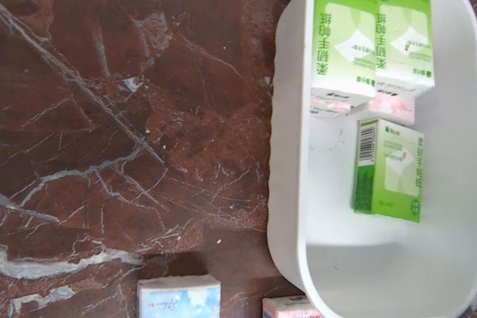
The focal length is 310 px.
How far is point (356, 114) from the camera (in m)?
0.267
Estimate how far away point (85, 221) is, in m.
0.205
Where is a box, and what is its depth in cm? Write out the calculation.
Position in the image: (389, 144)
Edge pixels: (386, 215), (392, 122)
Size in the image = √((392 - 386)² + (215 - 122)²) = 93 px
True size ≈ 7.1 cm
Depth = focal length · true size / size in the image = 310 · 7.1 / 93 = 23.7 cm
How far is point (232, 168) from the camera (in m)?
0.242
